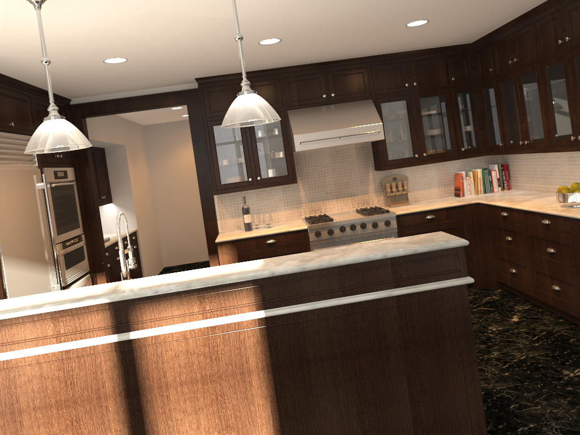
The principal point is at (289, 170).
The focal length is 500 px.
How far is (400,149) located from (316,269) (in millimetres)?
3359

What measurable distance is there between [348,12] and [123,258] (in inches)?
90.0

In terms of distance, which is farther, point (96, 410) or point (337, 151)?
point (337, 151)

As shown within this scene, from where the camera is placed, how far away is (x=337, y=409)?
2.39m

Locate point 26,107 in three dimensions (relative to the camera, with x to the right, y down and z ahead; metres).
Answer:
(-2.31, -0.55, 4.40)

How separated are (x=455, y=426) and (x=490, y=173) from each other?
148 inches

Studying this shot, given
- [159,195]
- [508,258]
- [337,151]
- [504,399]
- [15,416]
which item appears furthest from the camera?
[159,195]

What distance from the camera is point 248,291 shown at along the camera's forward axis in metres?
2.36

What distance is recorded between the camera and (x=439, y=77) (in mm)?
5504

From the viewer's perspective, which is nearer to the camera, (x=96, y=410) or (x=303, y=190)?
(x=96, y=410)

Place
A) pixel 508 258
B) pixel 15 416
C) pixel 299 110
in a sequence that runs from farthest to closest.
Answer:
pixel 299 110, pixel 508 258, pixel 15 416

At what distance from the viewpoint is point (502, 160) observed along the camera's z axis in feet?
19.1

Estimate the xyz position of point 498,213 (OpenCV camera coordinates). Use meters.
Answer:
(2.02, 0.42, 4.83)

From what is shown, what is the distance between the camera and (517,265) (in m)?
4.62

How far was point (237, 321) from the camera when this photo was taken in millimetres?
2328

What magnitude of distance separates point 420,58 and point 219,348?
4138 mm

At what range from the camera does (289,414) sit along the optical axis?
237 centimetres

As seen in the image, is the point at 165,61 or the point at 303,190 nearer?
the point at 165,61

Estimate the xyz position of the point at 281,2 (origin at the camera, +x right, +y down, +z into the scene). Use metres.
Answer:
(-0.05, -1.07, 3.18)

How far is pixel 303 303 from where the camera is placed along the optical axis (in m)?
2.37

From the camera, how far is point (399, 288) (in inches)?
94.5

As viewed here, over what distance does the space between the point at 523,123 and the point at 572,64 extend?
0.90 metres

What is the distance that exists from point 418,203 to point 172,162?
16.4 feet
